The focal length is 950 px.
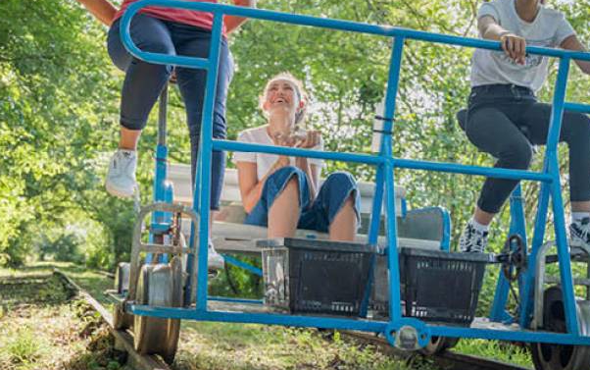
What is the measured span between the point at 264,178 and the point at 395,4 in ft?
40.2

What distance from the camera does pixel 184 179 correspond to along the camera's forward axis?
283 inches

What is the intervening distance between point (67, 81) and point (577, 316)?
16.0 metres

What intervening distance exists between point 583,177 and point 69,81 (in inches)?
614

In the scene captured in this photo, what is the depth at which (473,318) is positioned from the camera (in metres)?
4.52

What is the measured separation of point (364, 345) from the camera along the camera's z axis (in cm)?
731

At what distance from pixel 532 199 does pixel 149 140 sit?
18.0 meters

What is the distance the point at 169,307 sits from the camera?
13.9 ft

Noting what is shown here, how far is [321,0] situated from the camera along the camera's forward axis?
18452 millimetres

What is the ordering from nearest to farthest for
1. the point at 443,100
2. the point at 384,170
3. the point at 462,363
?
the point at 384,170 < the point at 462,363 < the point at 443,100

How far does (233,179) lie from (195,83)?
270cm

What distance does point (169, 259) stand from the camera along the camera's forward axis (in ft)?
17.0

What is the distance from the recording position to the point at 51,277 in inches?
823

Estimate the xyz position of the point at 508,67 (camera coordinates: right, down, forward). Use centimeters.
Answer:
(116, -64, 518)

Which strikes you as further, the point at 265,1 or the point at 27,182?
the point at 27,182

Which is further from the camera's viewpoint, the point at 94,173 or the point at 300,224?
the point at 94,173

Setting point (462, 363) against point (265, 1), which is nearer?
point (462, 363)

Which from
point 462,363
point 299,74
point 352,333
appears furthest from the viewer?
point 299,74

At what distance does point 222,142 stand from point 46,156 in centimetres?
2041

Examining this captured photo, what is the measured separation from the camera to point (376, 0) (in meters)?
17.3

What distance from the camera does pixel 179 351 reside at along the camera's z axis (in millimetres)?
6327

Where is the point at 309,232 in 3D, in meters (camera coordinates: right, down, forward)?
(0.07, 0.25, 5.04)

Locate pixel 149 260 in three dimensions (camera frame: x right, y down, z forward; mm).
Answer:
(-732, 379, 4749)
